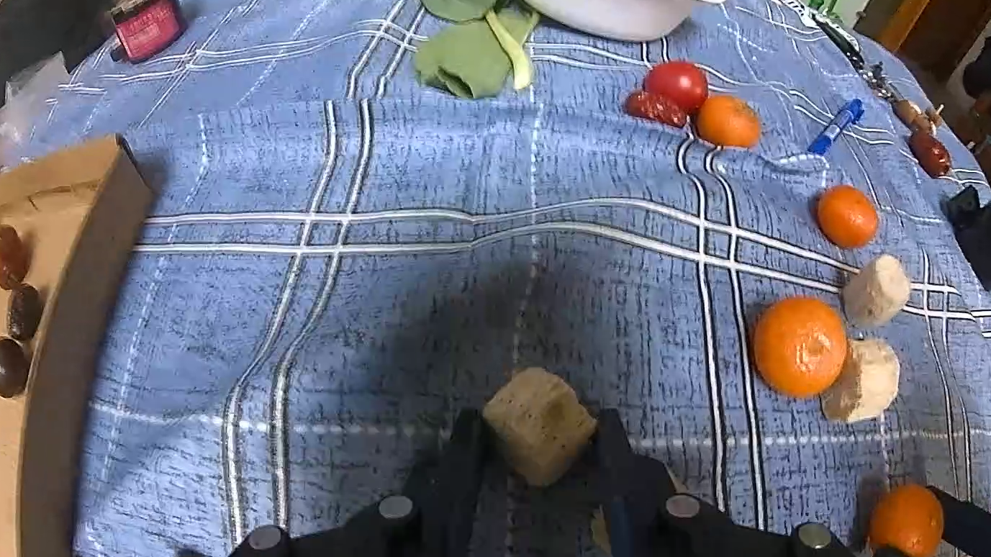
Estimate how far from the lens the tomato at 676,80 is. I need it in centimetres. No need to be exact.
Looks like 19 cm.
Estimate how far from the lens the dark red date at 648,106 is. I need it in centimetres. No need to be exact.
Looks like 19 cm.
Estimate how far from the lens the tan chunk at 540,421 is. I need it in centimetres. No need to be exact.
Looks like 11 cm.
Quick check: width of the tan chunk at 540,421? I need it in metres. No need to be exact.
That'd be about 0.03 m.
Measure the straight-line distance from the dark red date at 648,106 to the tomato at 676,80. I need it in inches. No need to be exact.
Looks like 1 in.
